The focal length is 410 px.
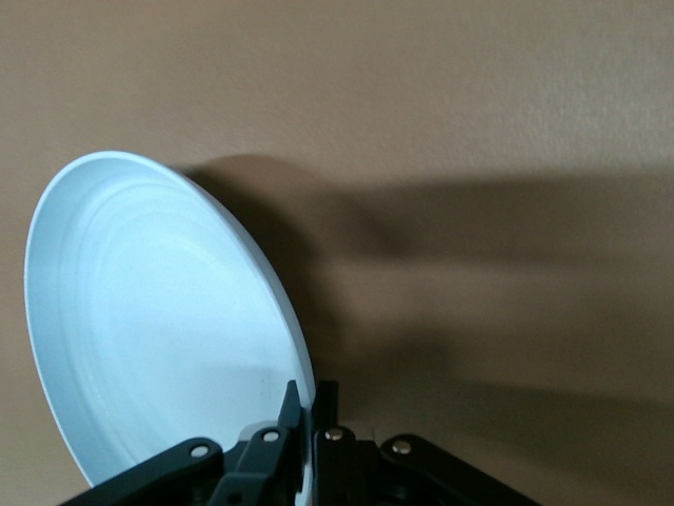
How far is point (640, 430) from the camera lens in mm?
132

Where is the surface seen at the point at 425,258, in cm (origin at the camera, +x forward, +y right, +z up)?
(15.6, 3.3, -0.2)

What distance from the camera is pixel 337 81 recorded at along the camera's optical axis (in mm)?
160

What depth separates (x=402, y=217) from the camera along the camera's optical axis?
0.158 metres

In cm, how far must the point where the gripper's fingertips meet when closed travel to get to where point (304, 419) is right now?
2.4

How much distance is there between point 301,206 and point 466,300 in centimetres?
7.9

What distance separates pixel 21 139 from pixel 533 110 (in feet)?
1.017

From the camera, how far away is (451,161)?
0.476 feet

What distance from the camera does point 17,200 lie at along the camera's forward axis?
0.284 m

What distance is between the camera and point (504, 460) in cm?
15.5

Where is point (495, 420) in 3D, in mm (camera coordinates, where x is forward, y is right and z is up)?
(154, 59, -63)

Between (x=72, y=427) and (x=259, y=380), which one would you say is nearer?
(x=259, y=380)

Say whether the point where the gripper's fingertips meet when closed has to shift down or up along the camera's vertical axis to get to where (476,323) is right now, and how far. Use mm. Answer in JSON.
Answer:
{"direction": "up", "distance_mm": 34}

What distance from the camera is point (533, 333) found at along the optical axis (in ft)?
0.469

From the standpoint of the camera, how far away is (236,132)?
187 mm

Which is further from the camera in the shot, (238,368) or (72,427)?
(72,427)

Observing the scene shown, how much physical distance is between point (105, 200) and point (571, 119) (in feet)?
0.646

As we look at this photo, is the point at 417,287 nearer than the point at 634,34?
No

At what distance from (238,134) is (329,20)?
0.063 metres

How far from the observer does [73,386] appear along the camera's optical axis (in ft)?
0.776

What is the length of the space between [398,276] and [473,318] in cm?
3.2

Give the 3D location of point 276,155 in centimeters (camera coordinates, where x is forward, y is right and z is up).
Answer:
(17.9, -2.8, 4.3)

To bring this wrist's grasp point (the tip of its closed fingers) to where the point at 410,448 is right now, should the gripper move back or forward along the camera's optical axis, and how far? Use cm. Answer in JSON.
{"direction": "back", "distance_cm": 5.7}

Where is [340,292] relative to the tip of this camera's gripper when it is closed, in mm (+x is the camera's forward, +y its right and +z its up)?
(12, 11, 43)

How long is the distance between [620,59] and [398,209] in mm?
82

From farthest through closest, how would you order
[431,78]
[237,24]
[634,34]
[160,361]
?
[160,361] > [237,24] > [431,78] > [634,34]

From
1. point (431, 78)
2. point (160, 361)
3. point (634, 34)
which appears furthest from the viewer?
point (160, 361)
